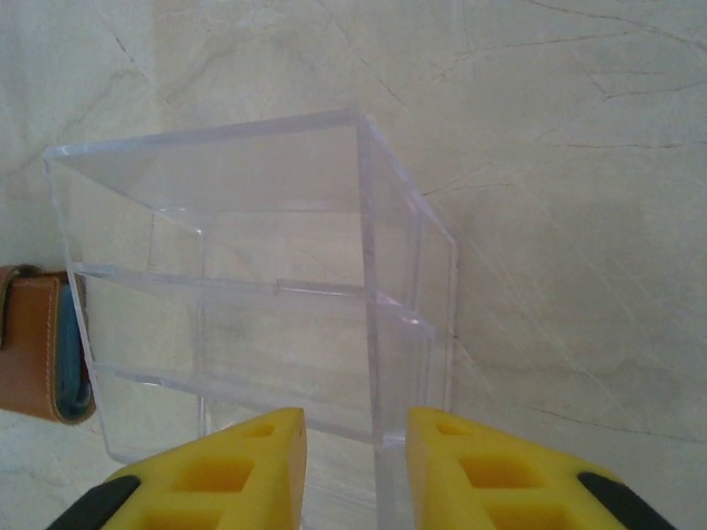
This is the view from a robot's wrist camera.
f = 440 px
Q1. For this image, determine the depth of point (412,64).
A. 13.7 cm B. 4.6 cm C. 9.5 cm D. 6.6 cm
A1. A.

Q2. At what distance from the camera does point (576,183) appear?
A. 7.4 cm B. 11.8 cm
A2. B.

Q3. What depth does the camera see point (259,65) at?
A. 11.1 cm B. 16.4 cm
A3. B.

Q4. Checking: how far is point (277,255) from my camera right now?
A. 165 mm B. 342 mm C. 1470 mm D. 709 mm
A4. A.

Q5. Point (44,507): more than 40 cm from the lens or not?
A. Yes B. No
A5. B.

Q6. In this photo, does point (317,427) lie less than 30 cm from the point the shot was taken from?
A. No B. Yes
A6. B.

